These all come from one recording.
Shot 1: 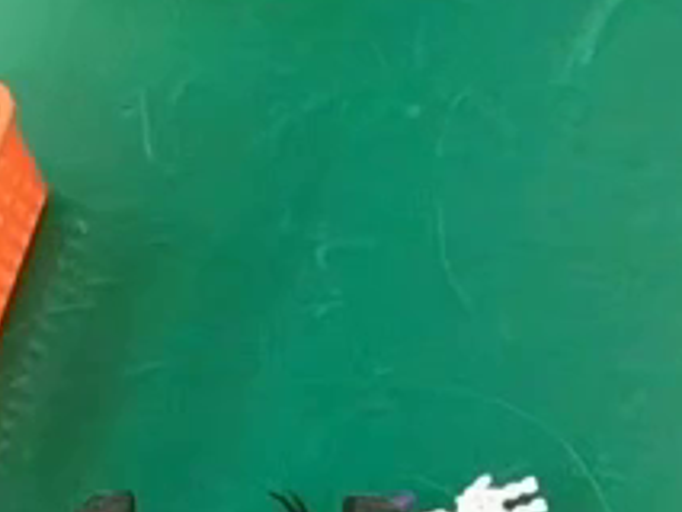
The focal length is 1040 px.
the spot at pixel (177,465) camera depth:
12.1 inches.
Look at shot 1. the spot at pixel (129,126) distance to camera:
13.5 inches.
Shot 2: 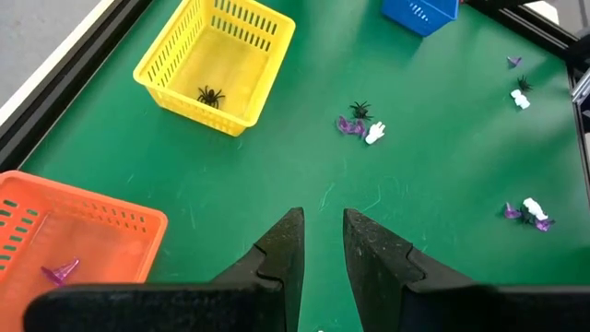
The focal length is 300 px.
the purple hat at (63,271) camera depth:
9.3 inches.
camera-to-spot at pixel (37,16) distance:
45.8 inches.
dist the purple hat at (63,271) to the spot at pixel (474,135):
20.6 inches.
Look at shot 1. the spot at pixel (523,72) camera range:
12.8 inches.
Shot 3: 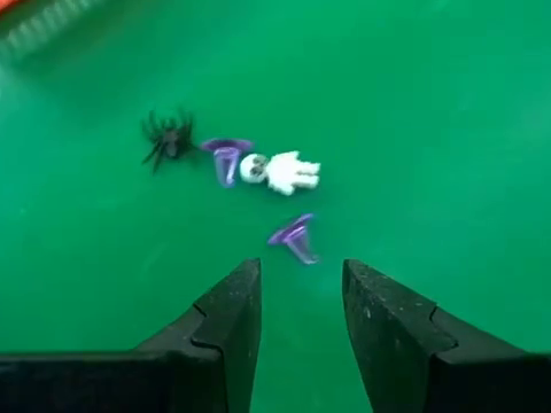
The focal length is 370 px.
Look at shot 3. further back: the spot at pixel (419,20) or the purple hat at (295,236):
The spot at pixel (419,20).
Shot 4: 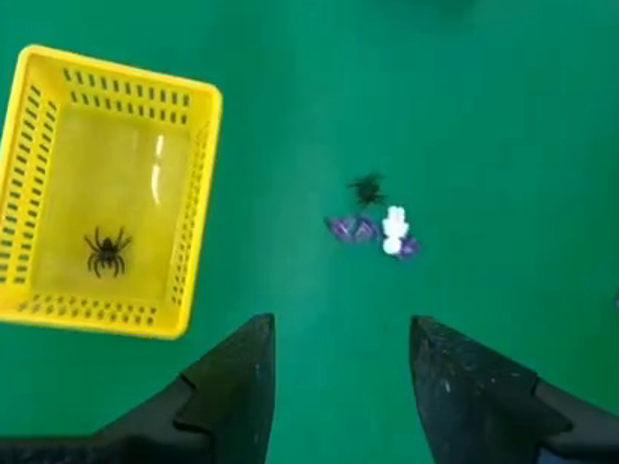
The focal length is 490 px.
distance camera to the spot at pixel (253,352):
3.3 inches.
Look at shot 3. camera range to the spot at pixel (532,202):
7.3 inches.
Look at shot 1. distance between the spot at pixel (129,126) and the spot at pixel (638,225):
6.2 inches.
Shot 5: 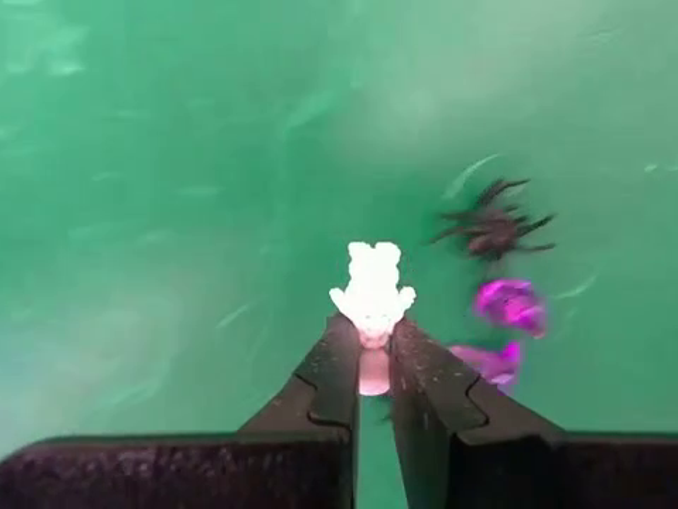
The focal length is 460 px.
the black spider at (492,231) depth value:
5.4 inches.
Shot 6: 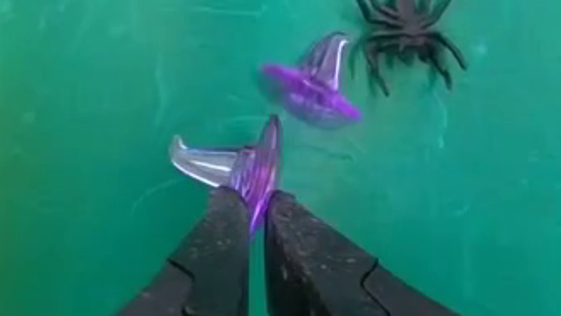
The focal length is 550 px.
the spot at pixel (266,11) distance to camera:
5.1 inches.
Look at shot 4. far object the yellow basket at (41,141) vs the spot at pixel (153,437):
The yellow basket at (41,141).
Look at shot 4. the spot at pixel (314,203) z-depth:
14.4 inches.
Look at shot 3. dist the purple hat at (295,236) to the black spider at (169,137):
3.0 inches.
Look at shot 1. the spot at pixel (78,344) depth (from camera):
12.8 inches.
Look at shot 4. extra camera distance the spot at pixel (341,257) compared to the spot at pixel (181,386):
11.7 inches.
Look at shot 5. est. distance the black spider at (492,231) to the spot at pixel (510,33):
2.1 inches.
